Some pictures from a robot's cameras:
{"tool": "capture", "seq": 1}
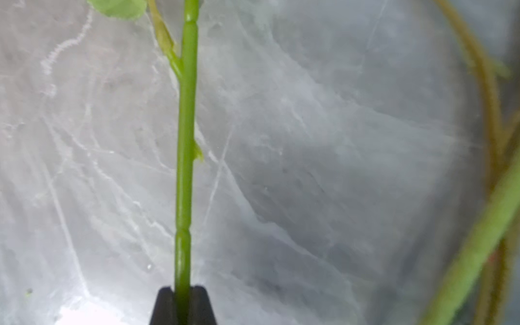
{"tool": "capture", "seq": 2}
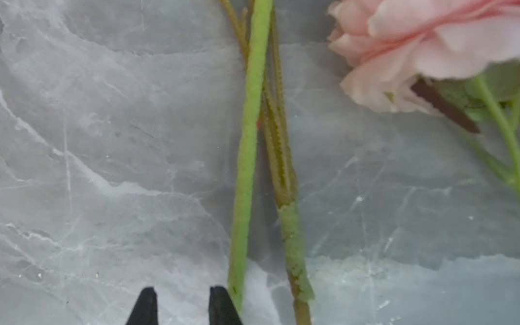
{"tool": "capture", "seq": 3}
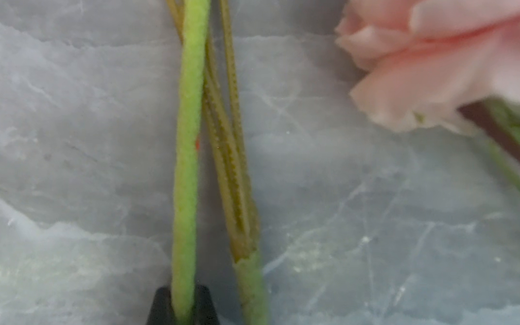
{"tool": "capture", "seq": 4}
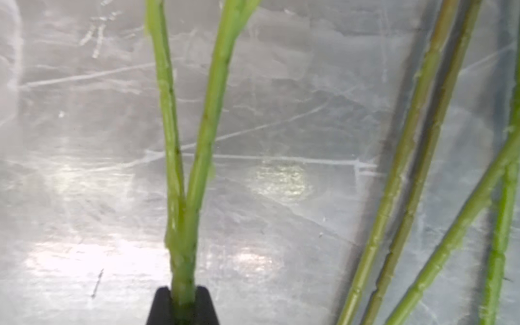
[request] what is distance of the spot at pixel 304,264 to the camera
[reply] 16.4 cm
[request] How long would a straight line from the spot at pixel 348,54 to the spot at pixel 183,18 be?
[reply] 7.0 cm
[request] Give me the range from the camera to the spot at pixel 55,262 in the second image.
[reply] 12.9 cm
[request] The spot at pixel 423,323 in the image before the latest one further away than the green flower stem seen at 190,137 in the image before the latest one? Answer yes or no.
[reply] yes
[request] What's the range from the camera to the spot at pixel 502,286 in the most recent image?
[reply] 18.4 cm
